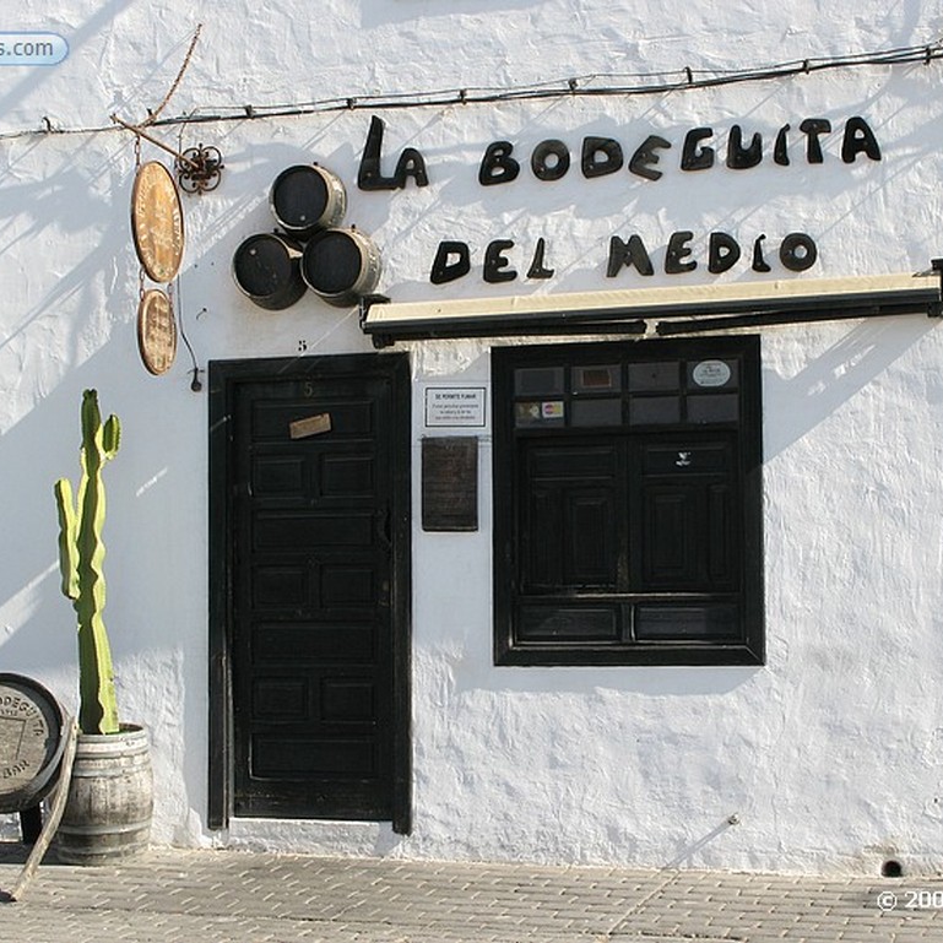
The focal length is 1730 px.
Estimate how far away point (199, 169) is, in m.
9.09
